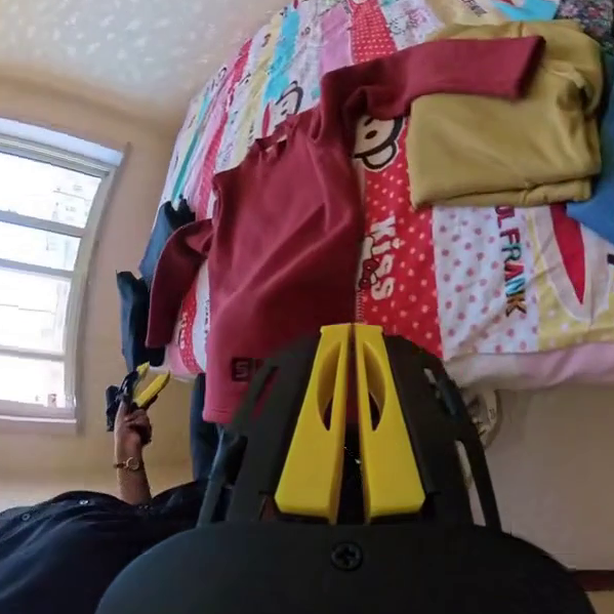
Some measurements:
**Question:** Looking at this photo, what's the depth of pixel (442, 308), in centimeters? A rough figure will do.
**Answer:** 32 cm.

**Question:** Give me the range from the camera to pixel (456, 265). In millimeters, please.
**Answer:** 311 mm.

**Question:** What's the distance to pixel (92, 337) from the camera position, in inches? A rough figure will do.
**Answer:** 63 in.

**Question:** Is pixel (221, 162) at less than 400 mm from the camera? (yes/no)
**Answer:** No.

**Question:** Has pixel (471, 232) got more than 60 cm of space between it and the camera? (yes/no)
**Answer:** No.

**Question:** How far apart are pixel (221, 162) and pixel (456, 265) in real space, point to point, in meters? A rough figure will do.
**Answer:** 0.87 m.

